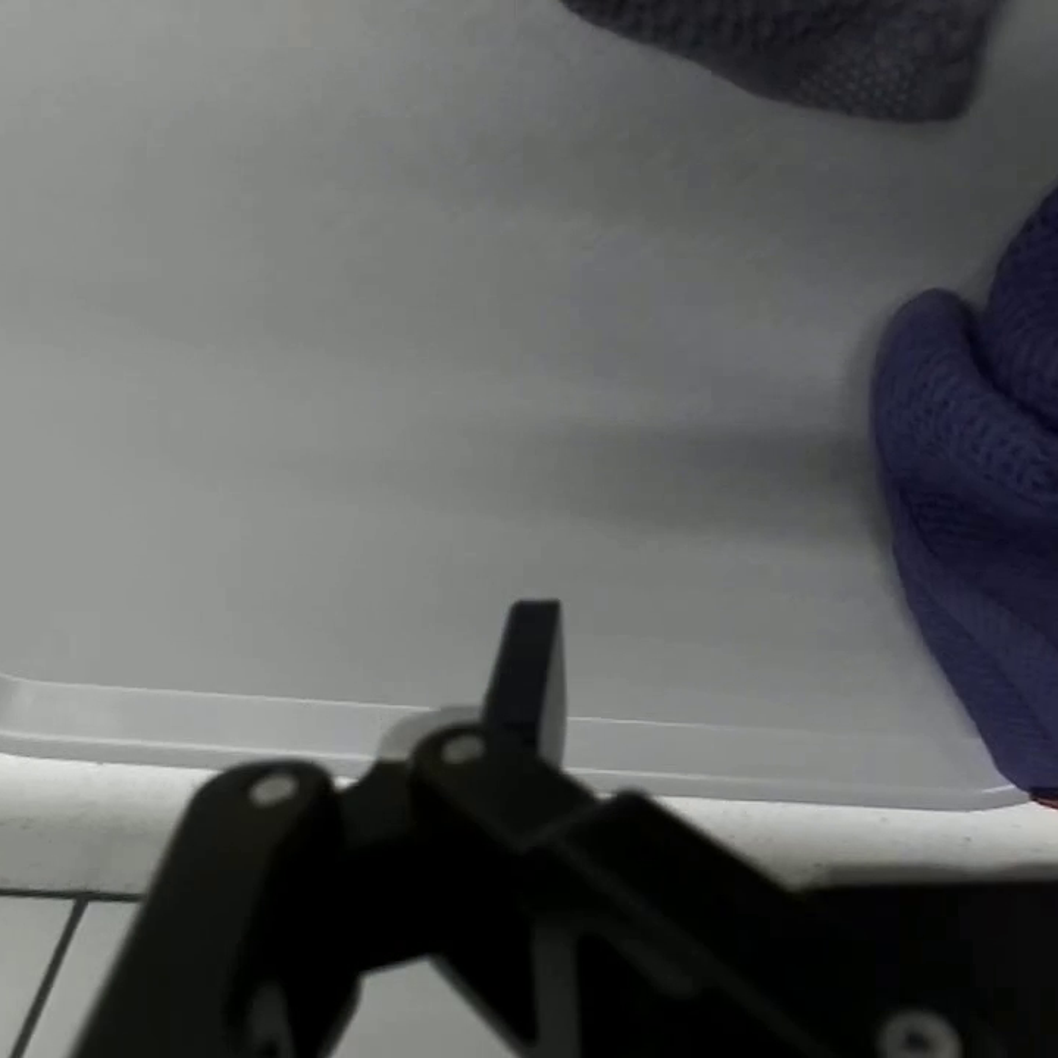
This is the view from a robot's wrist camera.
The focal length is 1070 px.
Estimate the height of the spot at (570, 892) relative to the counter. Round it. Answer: 7 in
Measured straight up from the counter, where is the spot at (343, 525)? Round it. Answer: 0 in
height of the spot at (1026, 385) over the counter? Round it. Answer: 2 in
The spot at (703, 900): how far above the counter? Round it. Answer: 8 in
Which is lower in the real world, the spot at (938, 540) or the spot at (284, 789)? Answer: the spot at (938, 540)
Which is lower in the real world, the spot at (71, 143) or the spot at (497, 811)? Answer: the spot at (71, 143)
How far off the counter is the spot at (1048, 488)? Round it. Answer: 3 in
